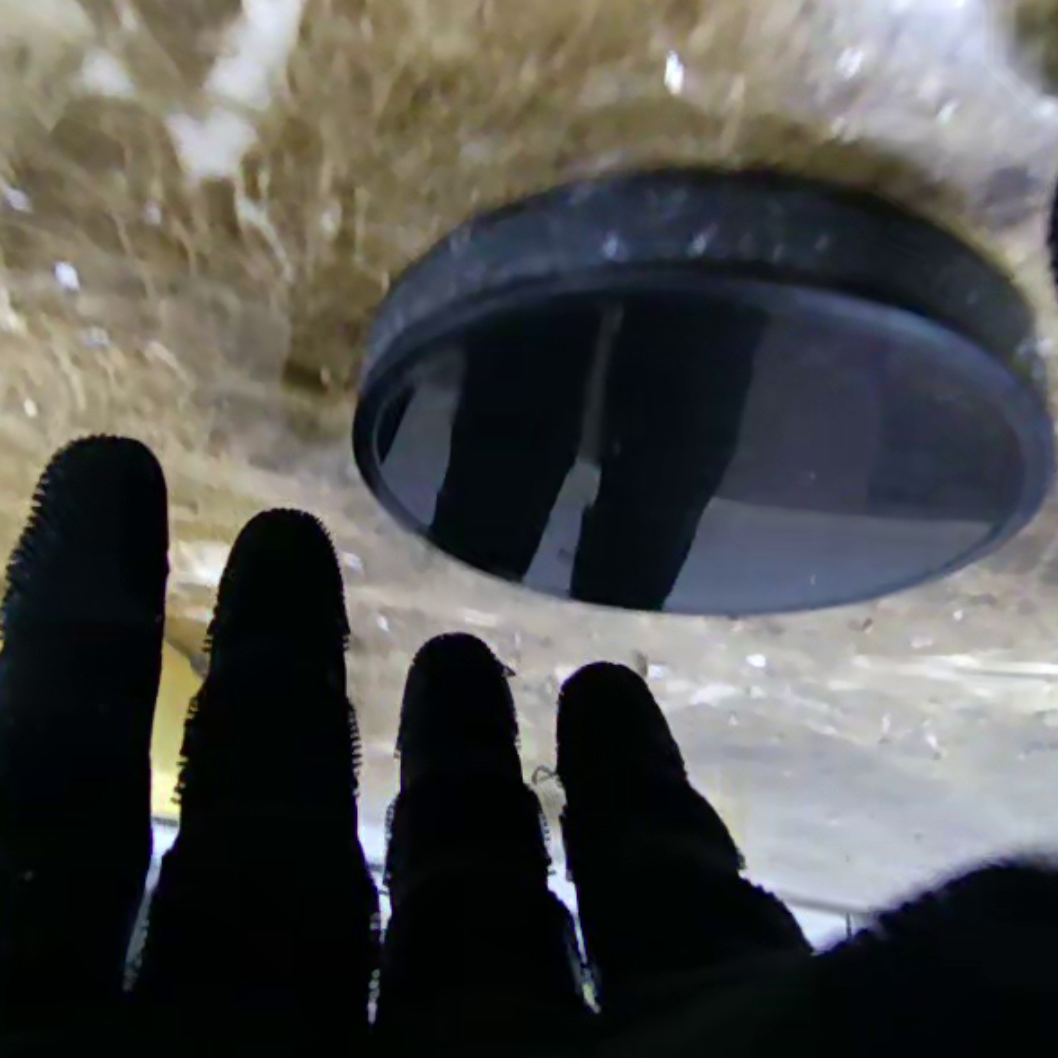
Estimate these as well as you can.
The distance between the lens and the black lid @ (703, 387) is 10.9 centimeters.
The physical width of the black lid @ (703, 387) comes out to 7.9 centimeters.
